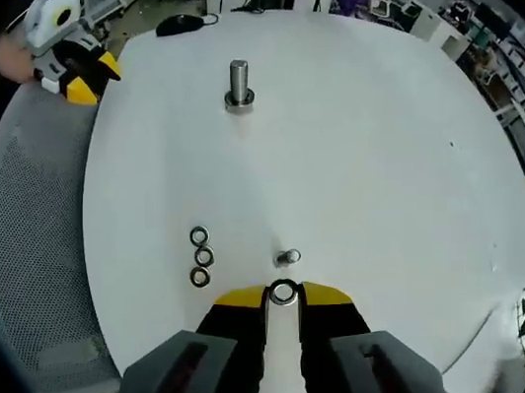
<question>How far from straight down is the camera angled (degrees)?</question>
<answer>20</answer>
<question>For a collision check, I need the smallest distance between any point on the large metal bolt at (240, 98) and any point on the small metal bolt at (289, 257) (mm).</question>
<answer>166</answer>
